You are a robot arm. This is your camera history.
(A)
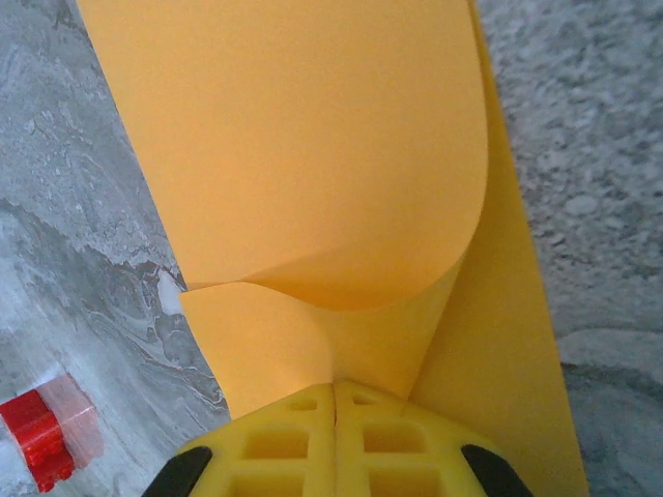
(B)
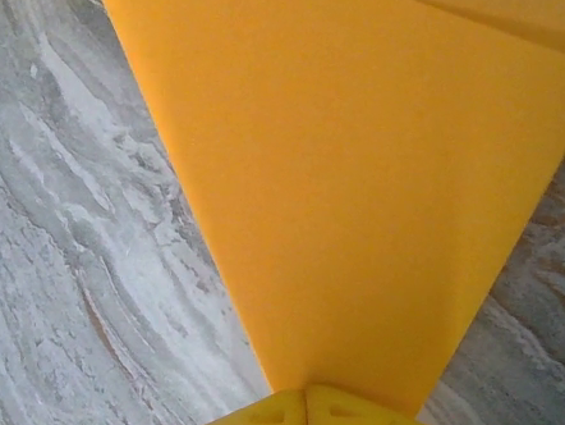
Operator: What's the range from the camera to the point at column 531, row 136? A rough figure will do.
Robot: It's 7 cm away.
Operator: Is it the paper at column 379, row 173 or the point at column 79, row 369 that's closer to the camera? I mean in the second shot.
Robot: The paper at column 379, row 173 is closest.
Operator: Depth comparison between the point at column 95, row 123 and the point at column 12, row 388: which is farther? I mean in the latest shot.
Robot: The point at column 12, row 388 lies farther out.
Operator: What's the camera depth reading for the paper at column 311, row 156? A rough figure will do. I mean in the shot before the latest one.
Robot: Maybe 8 cm.
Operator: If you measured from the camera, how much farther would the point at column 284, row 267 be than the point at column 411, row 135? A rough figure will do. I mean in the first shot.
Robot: Roughly 3 cm.
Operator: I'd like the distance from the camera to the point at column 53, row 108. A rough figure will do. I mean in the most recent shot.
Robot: About 11 cm from the camera.
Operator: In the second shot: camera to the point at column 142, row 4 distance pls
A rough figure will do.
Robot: It's about 9 cm away.
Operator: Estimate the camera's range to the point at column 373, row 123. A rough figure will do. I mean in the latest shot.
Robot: That's 7 cm.
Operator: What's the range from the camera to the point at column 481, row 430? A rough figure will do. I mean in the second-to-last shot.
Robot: The camera is 7 cm from the point at column 481, row 430.
